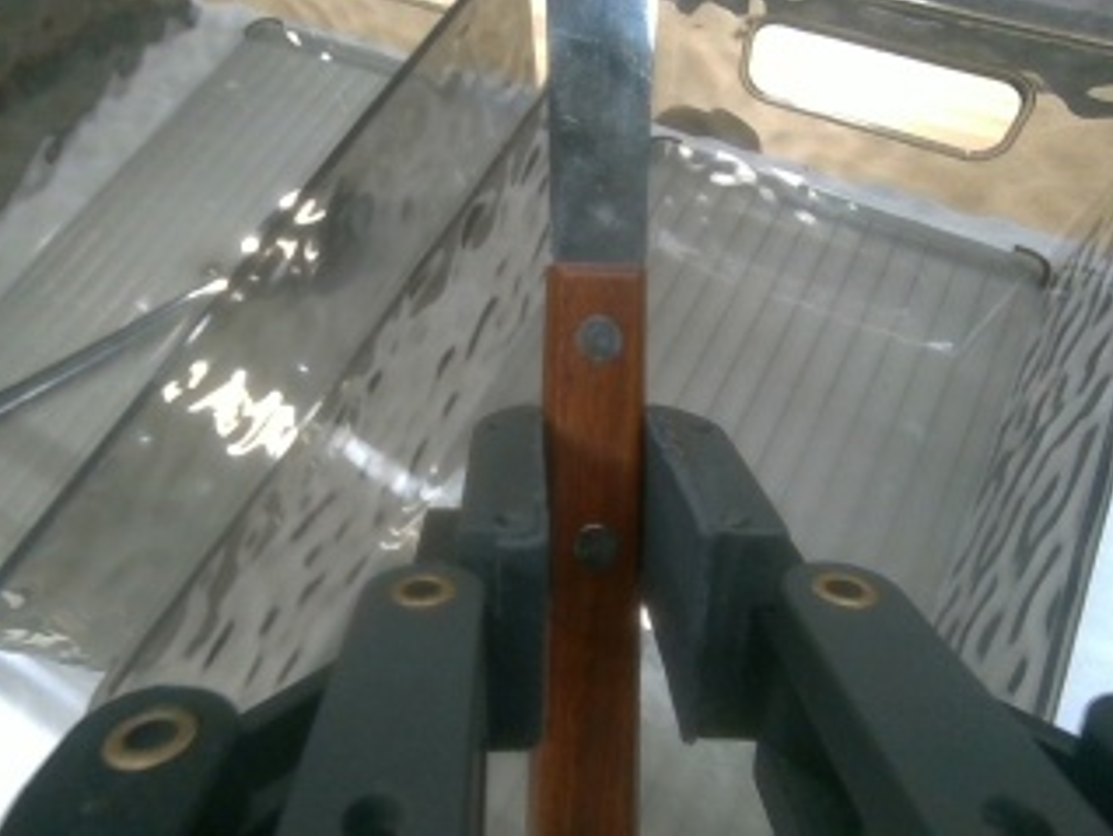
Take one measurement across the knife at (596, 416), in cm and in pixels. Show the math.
Actual size: about 1.1 cm
Edges: (547, 415), (641, 417)
Apparent size = sqrt((641 - 547)^2 + (417 - 415)^2) = 94 px
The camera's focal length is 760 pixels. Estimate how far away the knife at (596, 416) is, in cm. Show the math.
Depth = focal length * actual size / apparent size = 760 * 1.1 / 94 = 8.9 cm
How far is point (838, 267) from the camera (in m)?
0.268
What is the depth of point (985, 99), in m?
0.232
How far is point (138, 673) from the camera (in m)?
0.147
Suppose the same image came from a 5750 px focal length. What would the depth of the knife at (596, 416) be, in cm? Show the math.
Depth = focal length * actual size / apparent size = 5750 * 1.1 / 94 = 67.3 cm
